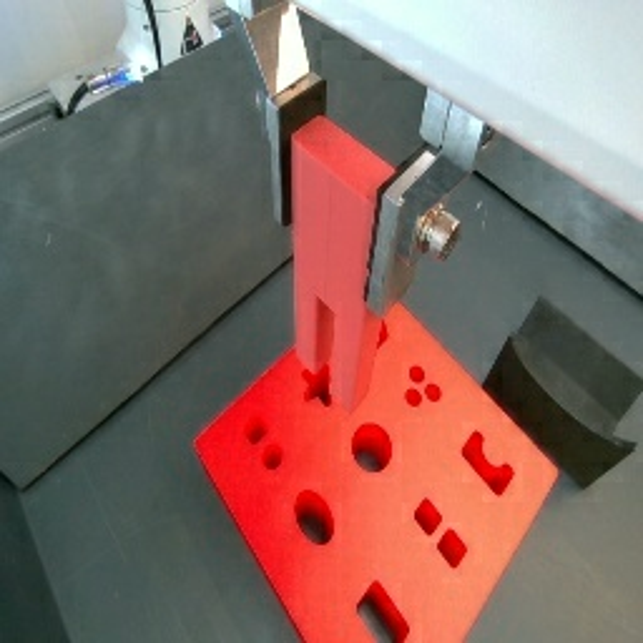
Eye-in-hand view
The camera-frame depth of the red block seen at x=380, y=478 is 13.1 in.
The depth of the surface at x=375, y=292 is 5.2 in.
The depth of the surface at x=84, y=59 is 30.1 in.
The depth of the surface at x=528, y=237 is 21.3 in.
